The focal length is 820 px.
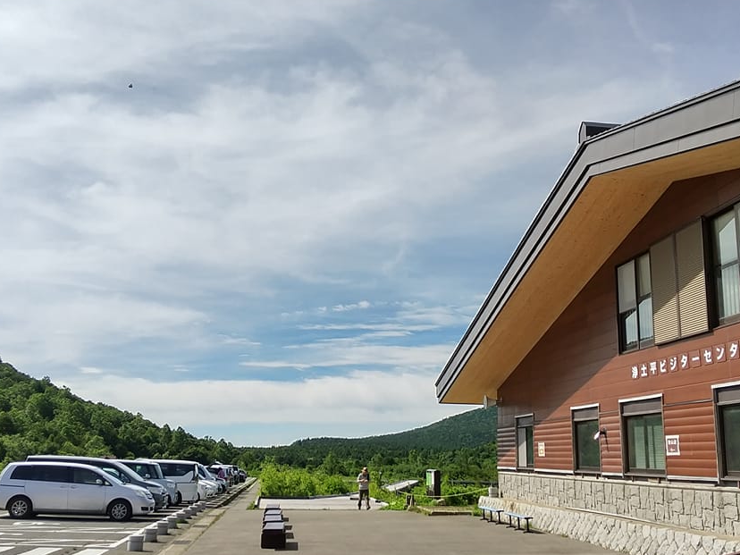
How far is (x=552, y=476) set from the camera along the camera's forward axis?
20288 millimetres

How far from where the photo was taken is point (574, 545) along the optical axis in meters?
16.7

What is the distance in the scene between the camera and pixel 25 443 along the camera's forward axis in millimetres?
69998

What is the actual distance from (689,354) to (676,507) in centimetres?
265

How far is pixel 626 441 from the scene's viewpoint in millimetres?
16584

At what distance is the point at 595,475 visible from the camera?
58.8 feet

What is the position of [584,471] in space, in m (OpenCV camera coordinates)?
(4.88, 4.42, 18.58)

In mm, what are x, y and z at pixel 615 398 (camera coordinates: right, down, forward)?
(5130, 2522, 17025)

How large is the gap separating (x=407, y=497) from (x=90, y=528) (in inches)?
516

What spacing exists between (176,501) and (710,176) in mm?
24563

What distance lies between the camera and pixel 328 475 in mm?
53663

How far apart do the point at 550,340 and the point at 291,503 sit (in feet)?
54.1

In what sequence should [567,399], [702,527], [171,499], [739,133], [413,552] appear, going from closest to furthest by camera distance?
[739,133] → [702,527] → [413,552] → [567,399] → [171,499]

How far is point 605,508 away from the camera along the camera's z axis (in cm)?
1706

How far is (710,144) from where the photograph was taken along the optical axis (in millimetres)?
11788

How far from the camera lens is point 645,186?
1515 cm

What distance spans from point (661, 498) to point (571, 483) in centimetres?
443

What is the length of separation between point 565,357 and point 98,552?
1128 cm

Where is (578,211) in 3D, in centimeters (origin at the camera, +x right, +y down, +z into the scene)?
(415, -131, 1619)

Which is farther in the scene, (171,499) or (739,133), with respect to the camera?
(171,499)

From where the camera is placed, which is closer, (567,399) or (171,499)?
(567,399)

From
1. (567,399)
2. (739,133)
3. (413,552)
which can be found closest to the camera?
(739,133)

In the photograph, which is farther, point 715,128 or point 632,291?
point 632,291
